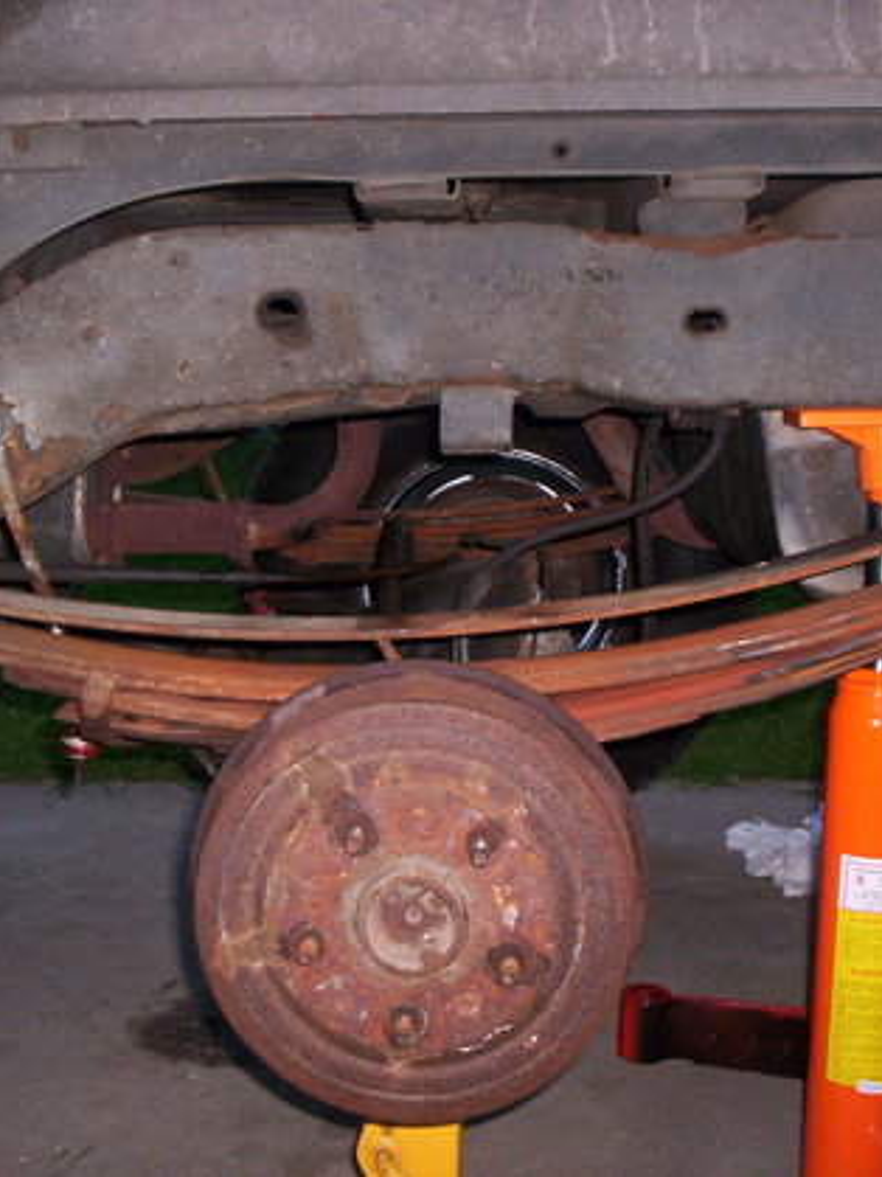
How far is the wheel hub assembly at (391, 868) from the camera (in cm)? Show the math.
Opposite edges: (415, 663), (415, 1128)
Actual size: about 32.0 cm
Size in the image = 1128 - 663 = 465 px
Focal length: about 1690 px
Depth = focal length * actual size / size in the image = 1690 * 32.0 / 465 = 116.3 cm
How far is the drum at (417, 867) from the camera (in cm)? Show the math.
Opposite edges: (417, 662), (417, 1125)
Actual size: about 32.0 cm
Size in the image = 1125 - 662 = 463 px
Depth = focal length * actual size / size in the image = 1690 * 32.0 / 463 = 116.8 cm
